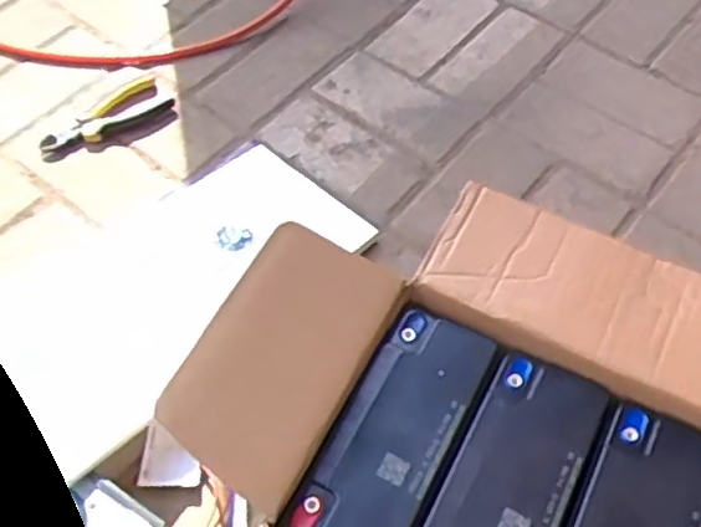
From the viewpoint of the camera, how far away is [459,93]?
890 millimetres

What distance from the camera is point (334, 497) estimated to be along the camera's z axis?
1.485ft

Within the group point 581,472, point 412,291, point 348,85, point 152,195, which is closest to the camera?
point 581,472

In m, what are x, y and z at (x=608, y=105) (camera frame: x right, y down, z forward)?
(0.307, -0.188, 0.884)

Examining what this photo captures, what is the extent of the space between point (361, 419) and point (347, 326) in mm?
60

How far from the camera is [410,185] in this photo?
81.3cm

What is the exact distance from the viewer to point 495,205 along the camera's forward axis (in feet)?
1.770

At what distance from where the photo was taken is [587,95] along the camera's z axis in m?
0.888

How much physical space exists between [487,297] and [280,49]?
0.532 meters

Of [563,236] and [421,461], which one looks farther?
[563,236]

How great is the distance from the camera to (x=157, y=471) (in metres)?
0.626

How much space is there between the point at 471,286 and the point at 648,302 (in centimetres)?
11.8

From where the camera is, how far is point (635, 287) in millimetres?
505

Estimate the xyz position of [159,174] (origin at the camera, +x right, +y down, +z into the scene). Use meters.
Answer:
(-0.210, -0.098, 0.818)

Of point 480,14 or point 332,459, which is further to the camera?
point 480,14

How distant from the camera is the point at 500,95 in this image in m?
0.894

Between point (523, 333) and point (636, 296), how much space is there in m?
0.082

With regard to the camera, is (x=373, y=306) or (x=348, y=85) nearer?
(x=373, y=306)

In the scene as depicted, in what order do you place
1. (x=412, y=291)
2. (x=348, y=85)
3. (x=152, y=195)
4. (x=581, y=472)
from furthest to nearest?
(x=348, y=85)
(x=152, y=195)
(x=412, y=291)
(x=581, y=472)

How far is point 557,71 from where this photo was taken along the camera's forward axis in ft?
3.023

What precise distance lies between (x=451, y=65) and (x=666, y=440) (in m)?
0.577

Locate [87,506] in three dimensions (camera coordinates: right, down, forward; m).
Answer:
(-0.200, 0.184, 0.564)

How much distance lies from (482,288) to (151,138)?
0.476m
